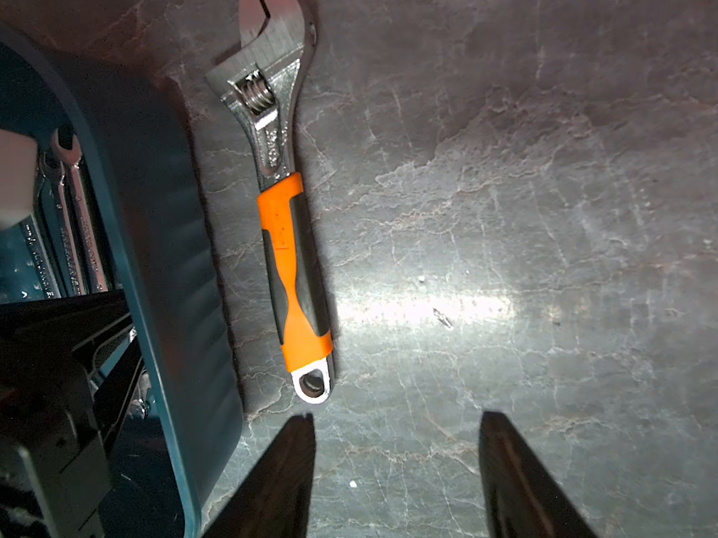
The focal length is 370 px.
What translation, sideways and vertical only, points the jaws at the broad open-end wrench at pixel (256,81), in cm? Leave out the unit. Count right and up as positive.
(-6.3, 6.7)
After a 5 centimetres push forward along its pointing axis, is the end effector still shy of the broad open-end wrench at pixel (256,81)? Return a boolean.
True
